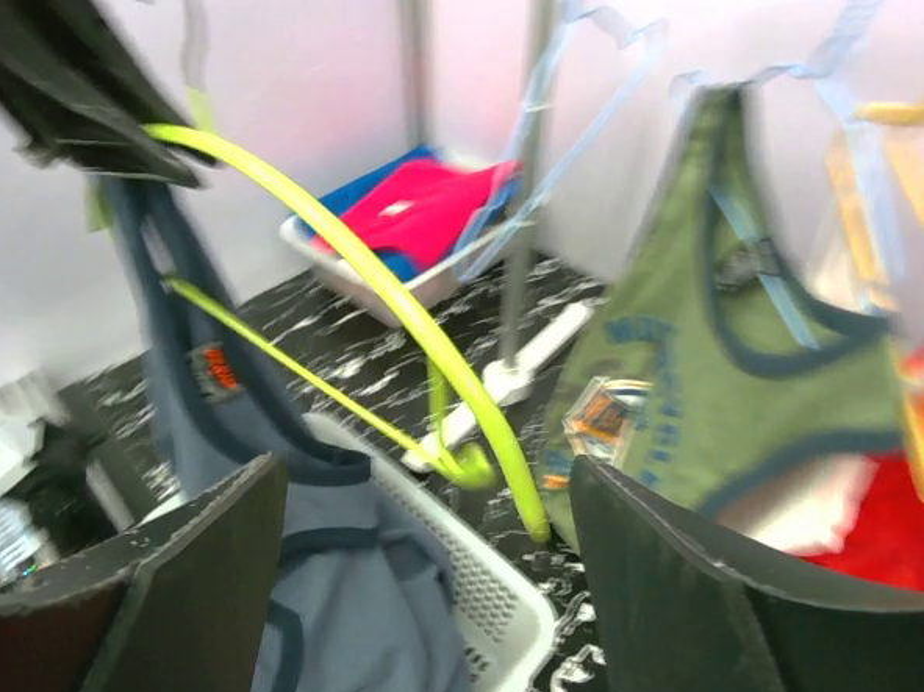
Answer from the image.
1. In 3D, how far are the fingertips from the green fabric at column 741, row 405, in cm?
36.1 cm away.
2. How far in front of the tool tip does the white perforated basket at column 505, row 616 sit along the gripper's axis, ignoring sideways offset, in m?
Around 0.108 m to go.
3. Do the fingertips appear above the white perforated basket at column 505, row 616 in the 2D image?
Yes.
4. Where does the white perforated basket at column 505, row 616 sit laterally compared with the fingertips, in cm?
About 6.9 cm to the right.
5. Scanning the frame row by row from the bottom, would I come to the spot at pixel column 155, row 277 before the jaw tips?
No.
